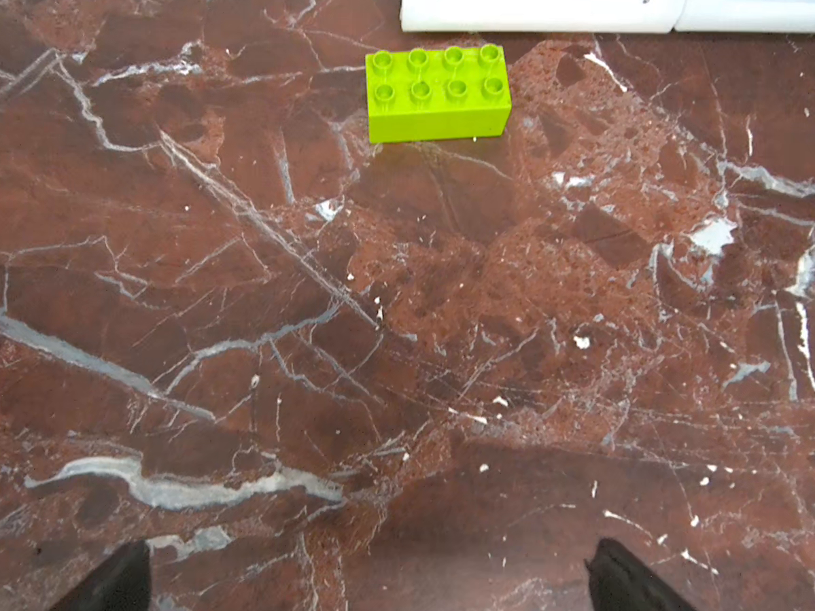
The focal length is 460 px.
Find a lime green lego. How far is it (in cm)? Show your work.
Pixel: (436, 95)
Edge pixels: (367, 97), (509, 89)
Apparent size = sqrt((509 - 367)^2 + (97 - 89)^2) = 142 px
Actual size ≈ 6.2 cm
Depth = focal length * actual size / apparent size = 460 * 6.2 / 142 = 20.1 cm
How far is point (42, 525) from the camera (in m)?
0.179
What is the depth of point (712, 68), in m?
0.227
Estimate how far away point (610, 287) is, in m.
0.198
